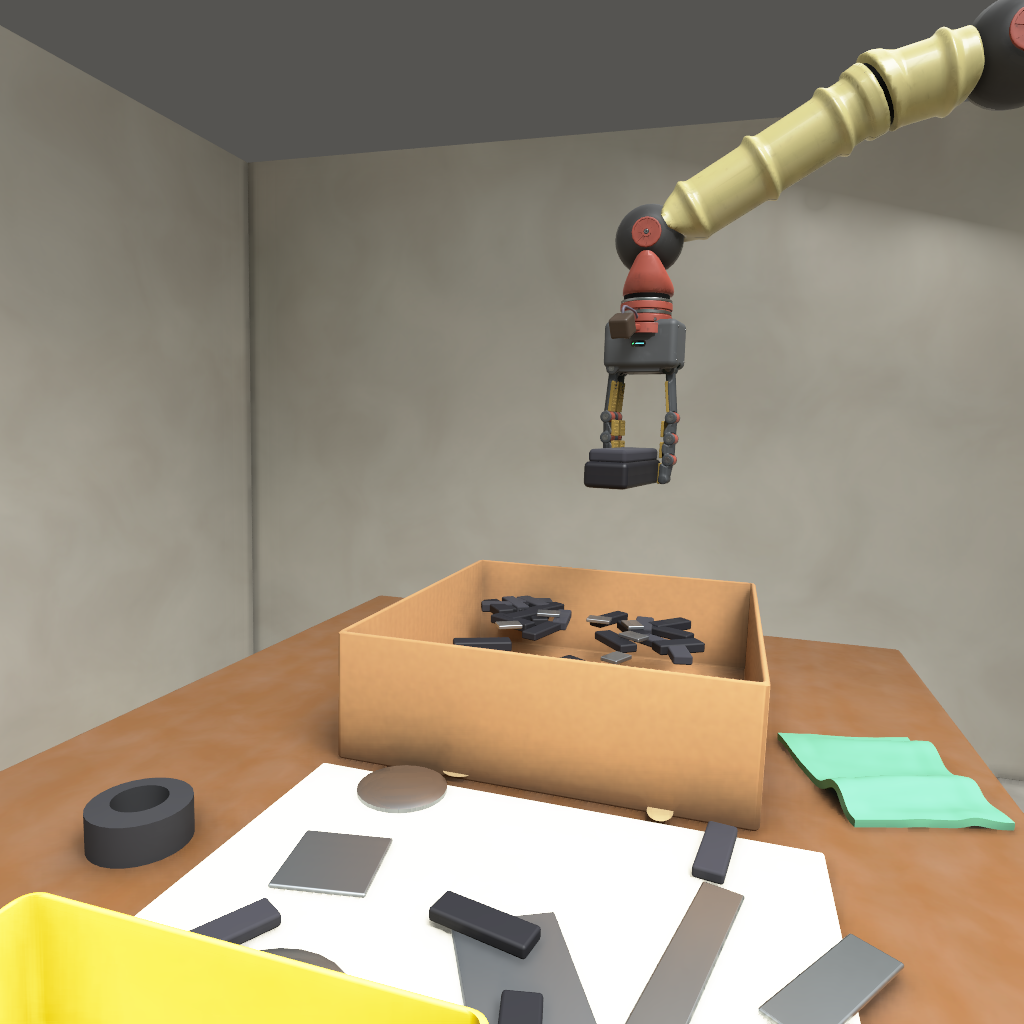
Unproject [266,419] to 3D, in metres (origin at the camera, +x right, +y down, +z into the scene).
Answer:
(-0.967, -0.364, 2.870)

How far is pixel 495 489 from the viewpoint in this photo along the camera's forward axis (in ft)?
8.617

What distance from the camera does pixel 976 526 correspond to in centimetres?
219.8

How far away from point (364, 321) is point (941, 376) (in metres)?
1.932

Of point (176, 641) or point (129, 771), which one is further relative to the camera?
point (176, 641)

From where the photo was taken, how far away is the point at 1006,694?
2222 millimetres

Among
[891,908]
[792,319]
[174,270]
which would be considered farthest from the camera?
[174,270]

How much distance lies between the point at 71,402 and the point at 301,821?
6.648ft

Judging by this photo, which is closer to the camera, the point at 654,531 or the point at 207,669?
the point at 654,531

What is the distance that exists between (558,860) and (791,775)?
0.247 m

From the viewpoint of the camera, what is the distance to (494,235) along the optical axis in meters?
2.531

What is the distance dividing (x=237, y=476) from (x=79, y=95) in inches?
51.41

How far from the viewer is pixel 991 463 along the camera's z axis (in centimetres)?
216.9

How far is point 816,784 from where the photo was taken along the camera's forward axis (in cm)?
59.2

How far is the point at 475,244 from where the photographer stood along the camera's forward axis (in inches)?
100.53

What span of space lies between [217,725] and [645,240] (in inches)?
27.38

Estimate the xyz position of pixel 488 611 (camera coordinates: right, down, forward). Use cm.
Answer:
(-2.8, 12.0, 87.6)

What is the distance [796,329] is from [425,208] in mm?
1339

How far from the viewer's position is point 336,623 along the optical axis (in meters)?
1.024

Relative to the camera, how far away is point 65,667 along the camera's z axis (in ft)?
7.026

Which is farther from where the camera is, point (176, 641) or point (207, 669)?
point (207, 669)

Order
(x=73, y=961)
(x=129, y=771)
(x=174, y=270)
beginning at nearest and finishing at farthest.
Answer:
1. (x=73, y=961)
2. (x=129, y=771)
3. (x=174, y=270)

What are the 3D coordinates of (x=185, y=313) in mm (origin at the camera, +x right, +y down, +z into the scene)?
(-1127, -685, 2515)
